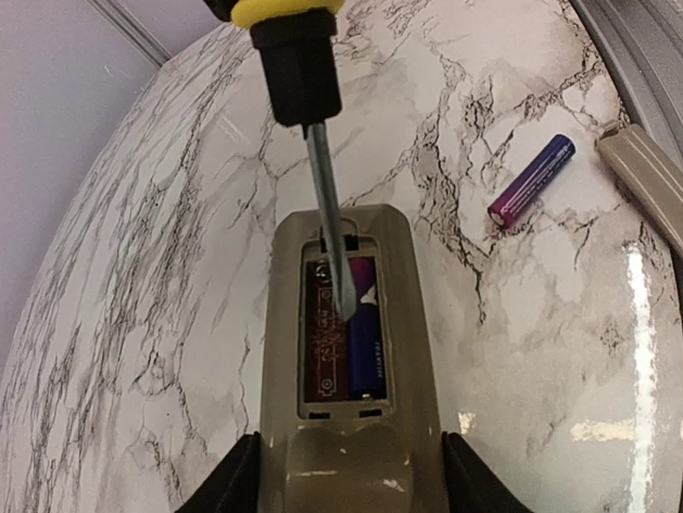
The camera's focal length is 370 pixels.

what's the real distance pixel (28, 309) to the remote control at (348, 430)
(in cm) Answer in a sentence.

The Euclidean distance from pixel (28, 309) to the remote control at (348, 430) measures 57.4 cm.

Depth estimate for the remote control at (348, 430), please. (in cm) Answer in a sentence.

The camera is separated from the remote control at (348, 430) by 8.1 cm.

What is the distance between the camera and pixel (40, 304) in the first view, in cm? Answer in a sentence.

The photo places pixel (40, 304) in the first view at a depth of 37.1 cm.

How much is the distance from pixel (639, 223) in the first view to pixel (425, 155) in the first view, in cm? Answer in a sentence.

The distance of pixel (639, 223) in the first view from pixel (425, 155) in the first view is about 9.3 cm.

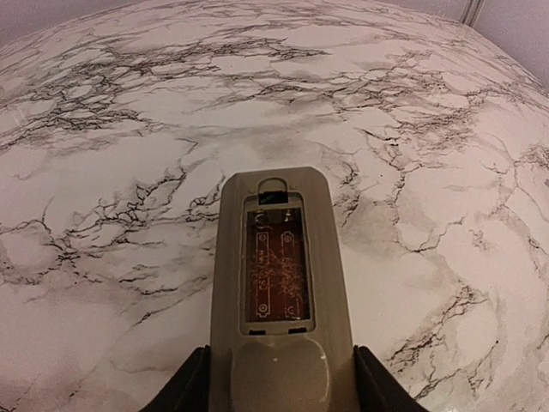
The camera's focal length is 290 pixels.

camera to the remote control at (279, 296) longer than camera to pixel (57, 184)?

No.

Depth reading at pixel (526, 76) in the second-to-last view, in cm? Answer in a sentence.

Pixel (526, 76) in the second-to-last view appears at a camera distance of 14.8 cm.

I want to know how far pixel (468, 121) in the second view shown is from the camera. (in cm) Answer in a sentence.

From where the picture was taken, pixel (468, 121) in the second view shown is about 23.5 cm away.

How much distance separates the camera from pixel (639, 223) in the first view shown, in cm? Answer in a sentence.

The camera sees pixel (639, 223) in the first view shown at a depth of 9.4 cm.

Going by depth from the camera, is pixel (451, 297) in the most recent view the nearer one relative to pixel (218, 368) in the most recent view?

No.

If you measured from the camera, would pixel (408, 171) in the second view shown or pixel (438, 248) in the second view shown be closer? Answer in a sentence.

Of pixel (408, 171) in the second view shown and pixel (438, 248) in the second view shown, the one in front from the camera's view is pixel (438, 248) in the second view shown.

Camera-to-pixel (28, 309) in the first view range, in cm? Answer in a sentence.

Pixel (28, 309) in the first view lies at roughly 40.9 cm from the camera.

